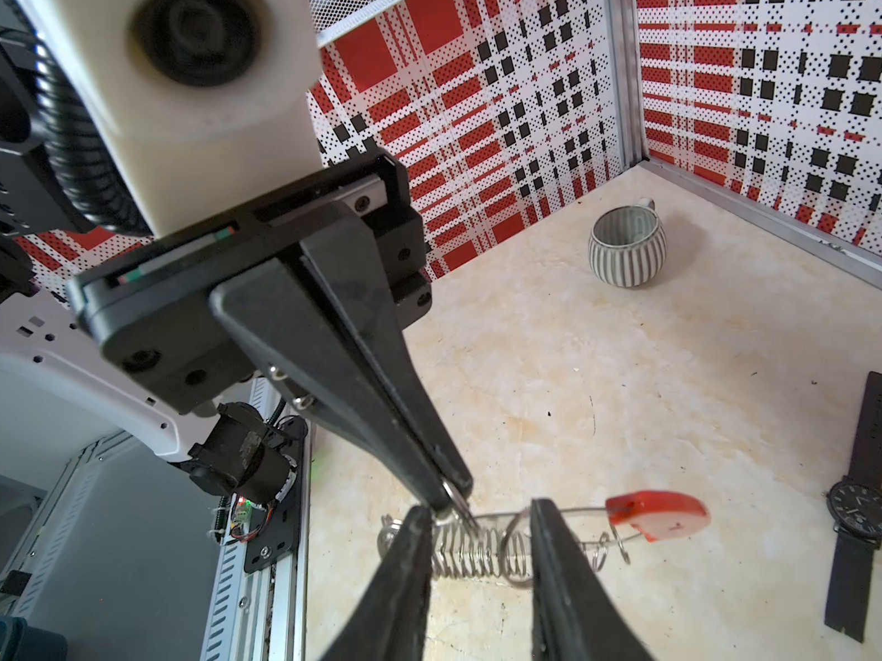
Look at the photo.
Where does the black wristwatch sit laterally compared with the fingertips?
30.2 cm to the right.
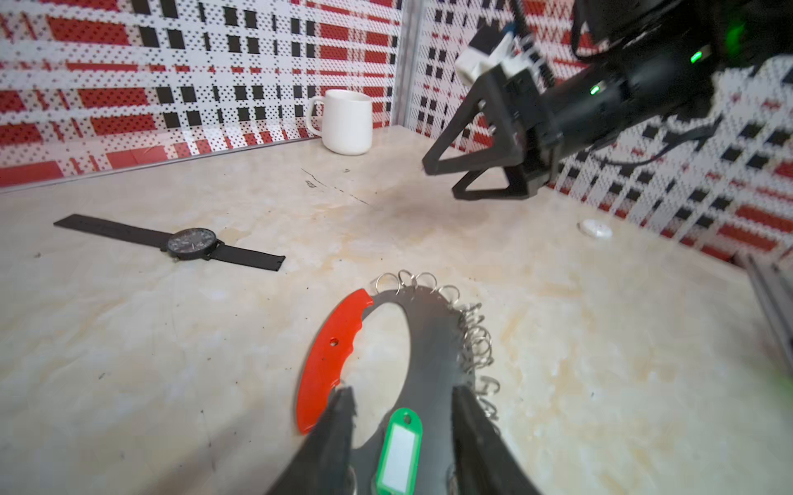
Where does the green key tag sit laterally compared with the fingertips?
0.1 cm to the left.
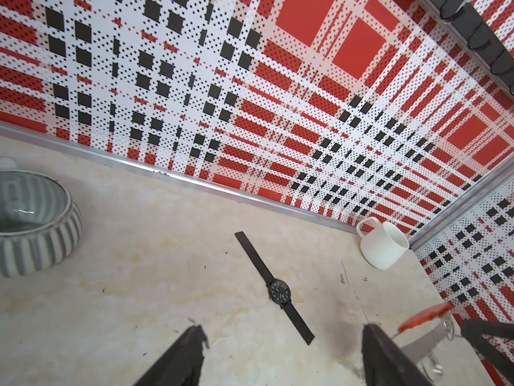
Where does the ribbed bowl at x=10, y=223 sit laterally compared with the fingertips?
30.3 cm to the left.
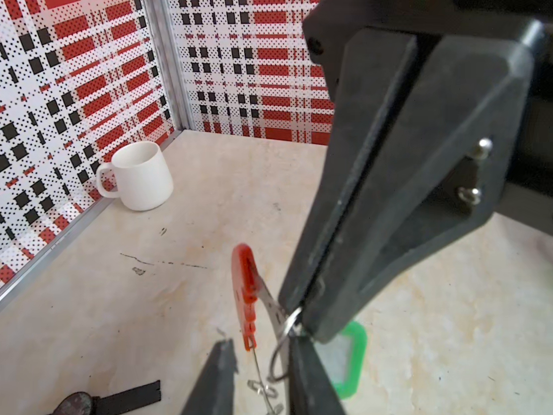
Where does the watch sit laterally compared with the fingertips?
19.1 cm to the left.
